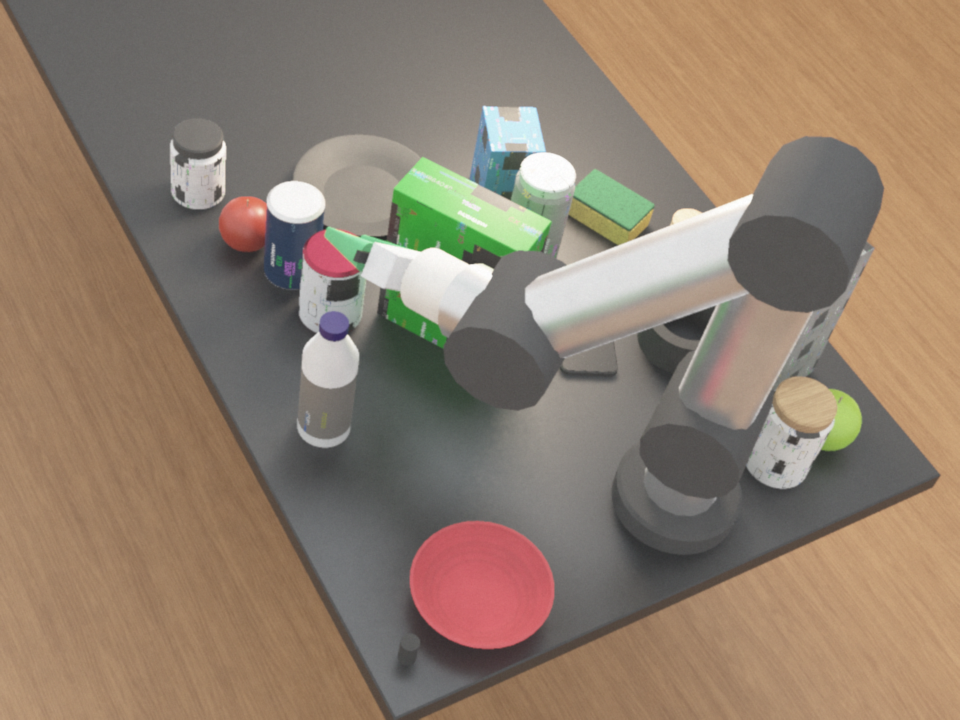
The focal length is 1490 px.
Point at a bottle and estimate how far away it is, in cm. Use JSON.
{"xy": [328, 383], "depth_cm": 154.6}
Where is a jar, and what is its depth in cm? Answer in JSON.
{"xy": [793, 432], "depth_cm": 160.6}
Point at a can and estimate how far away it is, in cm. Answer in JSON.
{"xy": [329, 283], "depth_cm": 165.9}
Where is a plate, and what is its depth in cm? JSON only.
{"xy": [356, 180], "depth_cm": 189.5}
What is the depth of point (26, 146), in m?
2.732
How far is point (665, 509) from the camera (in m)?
1.602
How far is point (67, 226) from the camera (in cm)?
262.5
